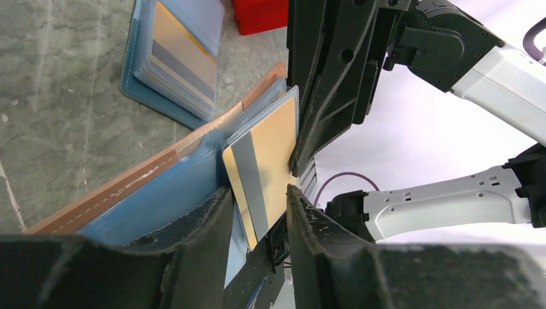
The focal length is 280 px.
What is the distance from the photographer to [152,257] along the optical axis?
0.04m

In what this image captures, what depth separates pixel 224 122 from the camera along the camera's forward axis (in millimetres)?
128

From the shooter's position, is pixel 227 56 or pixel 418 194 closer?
pixel 227 56

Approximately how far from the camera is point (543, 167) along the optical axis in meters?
0.34

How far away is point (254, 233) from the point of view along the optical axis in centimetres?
16.8

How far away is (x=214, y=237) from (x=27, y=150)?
124 mm

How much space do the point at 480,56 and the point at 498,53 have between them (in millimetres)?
14

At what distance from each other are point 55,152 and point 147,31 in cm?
10.3

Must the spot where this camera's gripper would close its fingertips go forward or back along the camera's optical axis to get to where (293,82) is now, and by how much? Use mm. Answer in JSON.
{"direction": "forward", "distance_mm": 32}

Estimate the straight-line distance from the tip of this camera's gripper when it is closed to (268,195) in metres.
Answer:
0.02

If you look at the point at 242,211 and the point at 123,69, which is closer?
the point at 242,211

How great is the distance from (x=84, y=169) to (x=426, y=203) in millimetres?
401

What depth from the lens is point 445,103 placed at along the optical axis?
0.62 m

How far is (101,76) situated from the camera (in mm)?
177

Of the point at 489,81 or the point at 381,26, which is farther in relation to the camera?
the point at 489,81

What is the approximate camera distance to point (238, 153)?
0.426 ft

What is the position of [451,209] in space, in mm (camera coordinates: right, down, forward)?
(242, 72, 373)

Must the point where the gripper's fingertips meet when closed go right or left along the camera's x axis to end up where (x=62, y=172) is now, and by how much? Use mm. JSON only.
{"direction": "left", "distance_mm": 110}

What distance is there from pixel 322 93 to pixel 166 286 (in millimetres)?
149

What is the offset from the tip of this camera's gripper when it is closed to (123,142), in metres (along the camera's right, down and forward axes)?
(-0.097, -0.027, 0.042)

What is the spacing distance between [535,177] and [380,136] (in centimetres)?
36.7

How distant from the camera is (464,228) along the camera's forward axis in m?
0.69

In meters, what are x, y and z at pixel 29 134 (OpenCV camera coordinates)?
(-0.123, -0.011, 0.139)

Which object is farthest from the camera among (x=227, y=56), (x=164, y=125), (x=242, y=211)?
(x=227, y=56)

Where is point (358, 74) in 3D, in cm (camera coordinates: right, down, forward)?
(6.1, -5.9, 19.8)

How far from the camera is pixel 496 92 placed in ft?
0.88

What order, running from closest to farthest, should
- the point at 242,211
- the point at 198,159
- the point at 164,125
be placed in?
1. the point at 198,159
2. the point at 242,211
3. the point at 164,125
